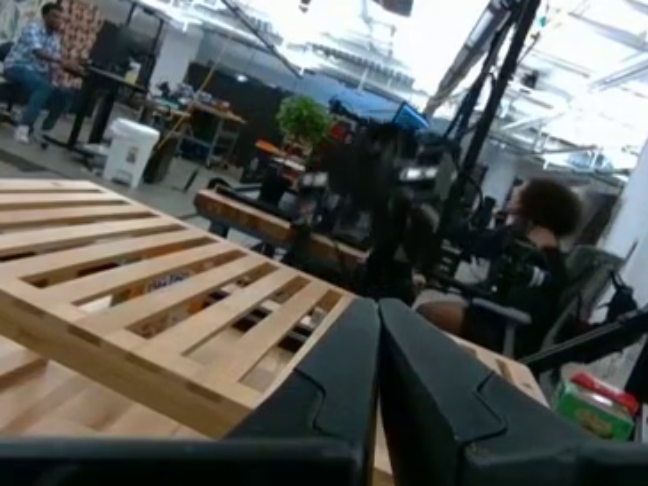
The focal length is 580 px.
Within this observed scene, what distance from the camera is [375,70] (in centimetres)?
480.5

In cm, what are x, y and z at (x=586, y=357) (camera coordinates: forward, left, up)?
(73.9, -33.9, -14.7)

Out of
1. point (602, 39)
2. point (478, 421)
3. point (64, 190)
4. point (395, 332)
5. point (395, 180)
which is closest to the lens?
point (478, 421)

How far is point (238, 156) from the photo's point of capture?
17.155 feet

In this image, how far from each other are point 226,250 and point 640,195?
4721 mm

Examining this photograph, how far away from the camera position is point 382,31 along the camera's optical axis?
4.72 m

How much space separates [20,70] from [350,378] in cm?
561.4

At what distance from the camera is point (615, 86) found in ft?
14.76

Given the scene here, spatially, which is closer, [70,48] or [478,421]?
[478,421]

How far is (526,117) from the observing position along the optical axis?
4.72 metres

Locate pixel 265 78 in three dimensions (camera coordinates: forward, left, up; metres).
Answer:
(5.100, 0.521, 1.468)

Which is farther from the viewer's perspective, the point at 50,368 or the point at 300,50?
the point at 300,50

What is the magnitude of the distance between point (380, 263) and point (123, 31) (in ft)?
16.56

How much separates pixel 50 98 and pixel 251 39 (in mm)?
1843

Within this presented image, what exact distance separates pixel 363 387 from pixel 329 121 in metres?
2.21

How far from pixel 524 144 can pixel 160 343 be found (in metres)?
4.94

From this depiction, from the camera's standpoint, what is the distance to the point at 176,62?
5206 mm

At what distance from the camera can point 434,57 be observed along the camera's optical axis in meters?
4.64

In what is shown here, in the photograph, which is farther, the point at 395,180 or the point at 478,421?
the point at 395,180

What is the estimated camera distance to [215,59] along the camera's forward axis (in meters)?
5.13

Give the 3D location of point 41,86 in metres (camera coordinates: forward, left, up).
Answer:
(4.915, 2.429, 1.355)

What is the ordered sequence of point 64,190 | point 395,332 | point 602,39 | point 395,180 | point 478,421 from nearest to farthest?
point 478,421, point 395,332, point 64,190, point 395,180, point 602,39

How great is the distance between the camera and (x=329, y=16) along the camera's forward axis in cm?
478.2
